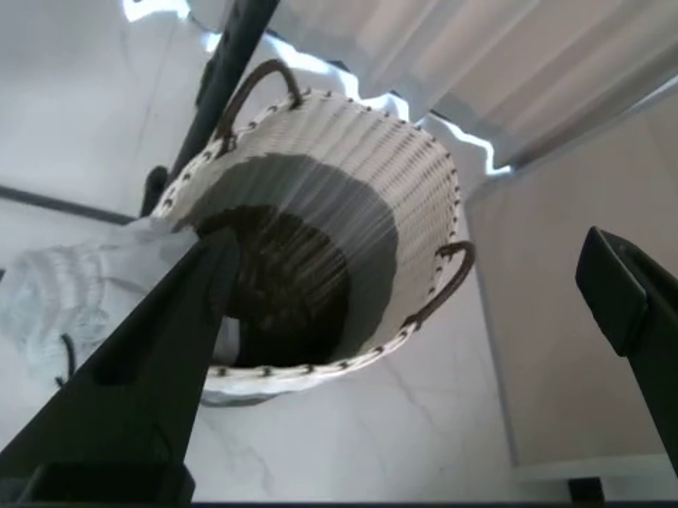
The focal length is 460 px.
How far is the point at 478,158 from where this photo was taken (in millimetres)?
1589

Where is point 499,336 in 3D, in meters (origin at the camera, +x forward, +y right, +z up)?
(1.218, 0.440, -0.226)

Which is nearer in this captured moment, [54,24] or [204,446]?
[204,446]

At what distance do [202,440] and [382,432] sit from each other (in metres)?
0.372

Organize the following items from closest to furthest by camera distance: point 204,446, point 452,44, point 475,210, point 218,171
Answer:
1. point 218,171
2. point 204,446
3. point 452,44
4. point 475,210

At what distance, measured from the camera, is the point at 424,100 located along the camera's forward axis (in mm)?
1373

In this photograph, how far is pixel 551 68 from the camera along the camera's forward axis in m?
1.297

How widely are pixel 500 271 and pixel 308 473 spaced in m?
0.757

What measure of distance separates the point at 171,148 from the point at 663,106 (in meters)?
1.124

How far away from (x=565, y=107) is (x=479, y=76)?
0.321 metres

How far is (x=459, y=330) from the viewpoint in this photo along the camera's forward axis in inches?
47.13

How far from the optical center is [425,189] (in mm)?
739

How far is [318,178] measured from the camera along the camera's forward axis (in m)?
0.788

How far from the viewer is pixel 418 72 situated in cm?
131.9

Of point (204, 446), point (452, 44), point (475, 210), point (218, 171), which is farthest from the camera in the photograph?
point (475, 210)

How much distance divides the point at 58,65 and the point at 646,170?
1.286m

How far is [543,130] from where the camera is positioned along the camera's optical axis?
4.908ft

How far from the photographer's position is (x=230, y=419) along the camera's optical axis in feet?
2.717

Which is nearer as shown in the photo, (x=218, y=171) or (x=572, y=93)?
(x=218, y=171)

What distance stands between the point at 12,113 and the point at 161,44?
0.367 metres

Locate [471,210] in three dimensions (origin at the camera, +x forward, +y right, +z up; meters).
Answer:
(1.437, 0.425, 0.139)

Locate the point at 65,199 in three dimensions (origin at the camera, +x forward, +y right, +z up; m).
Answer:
(0.852, -0.488, 0.098)

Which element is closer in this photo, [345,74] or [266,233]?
[266,233]
